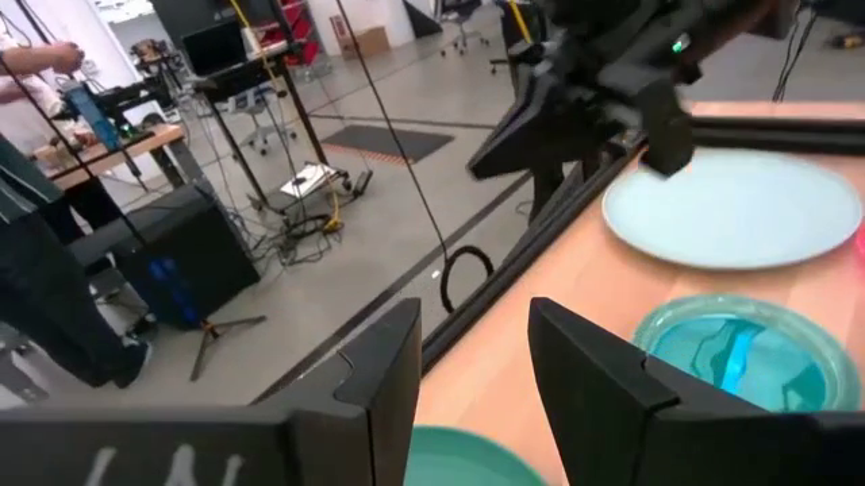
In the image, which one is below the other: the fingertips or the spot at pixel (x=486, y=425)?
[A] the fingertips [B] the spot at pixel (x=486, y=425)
[B] the spot at pixel (x=486, y=425)

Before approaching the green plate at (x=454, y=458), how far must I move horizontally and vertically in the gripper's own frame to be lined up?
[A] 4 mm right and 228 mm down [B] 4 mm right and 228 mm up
[A] 4 mm right and 228 mm down

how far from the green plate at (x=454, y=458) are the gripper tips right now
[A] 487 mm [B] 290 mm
[B] 290 mm

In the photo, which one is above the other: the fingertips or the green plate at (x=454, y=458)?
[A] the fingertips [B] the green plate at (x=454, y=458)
[A] the fingertips

